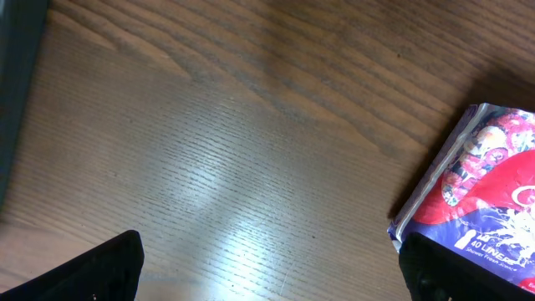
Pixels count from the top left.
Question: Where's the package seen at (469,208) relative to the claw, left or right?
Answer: Right, I think.

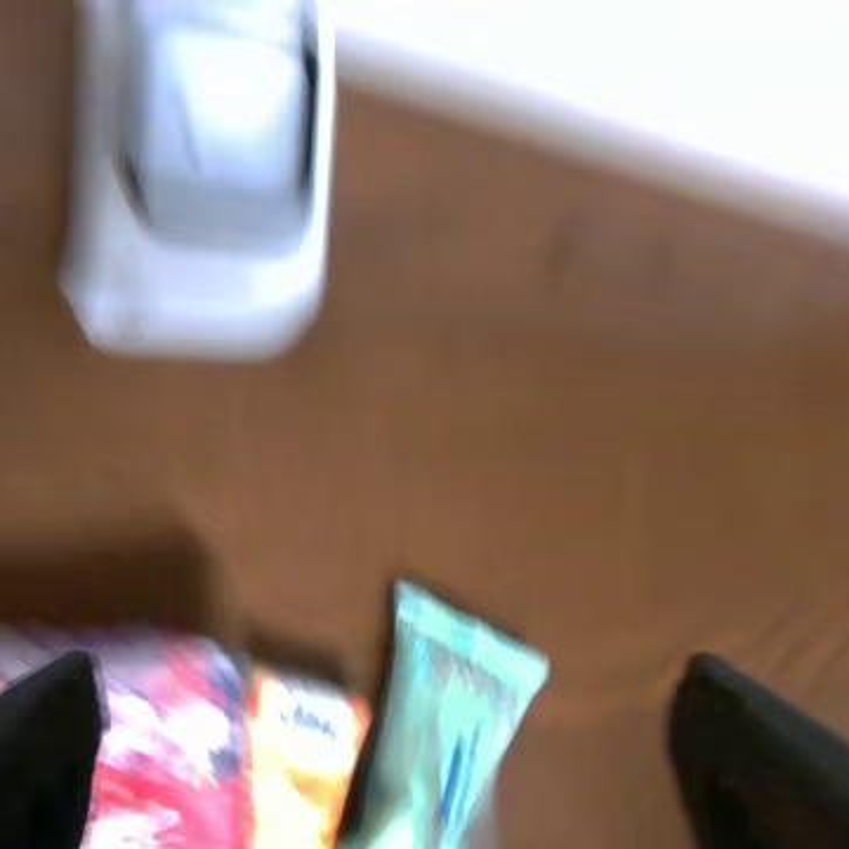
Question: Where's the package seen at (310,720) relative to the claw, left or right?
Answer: Left, I think.

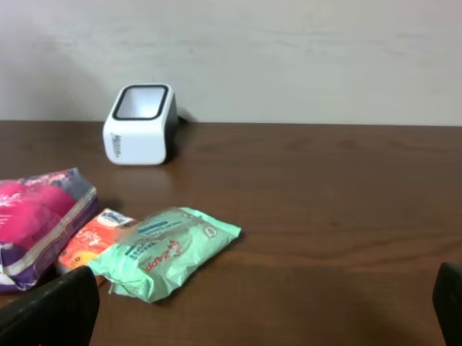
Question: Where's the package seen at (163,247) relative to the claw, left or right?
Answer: Left, I think.

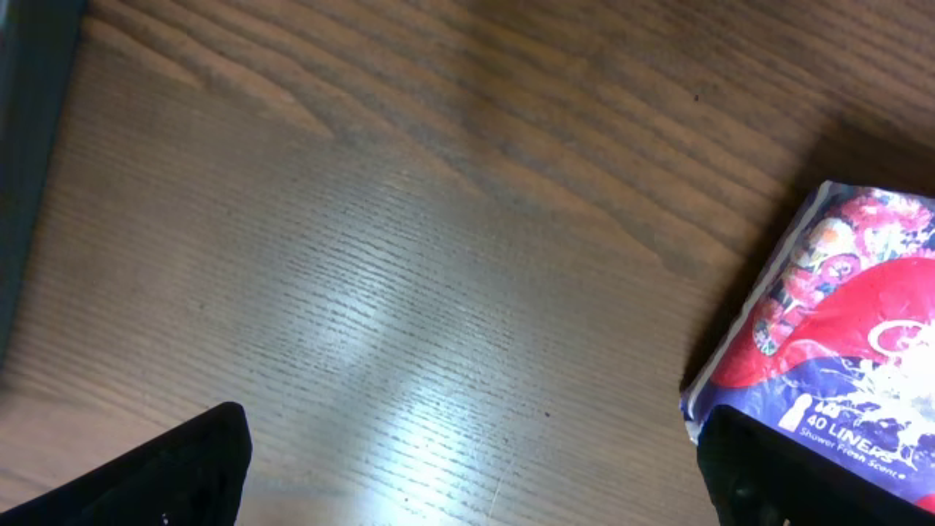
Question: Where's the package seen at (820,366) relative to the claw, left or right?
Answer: Right, I think.

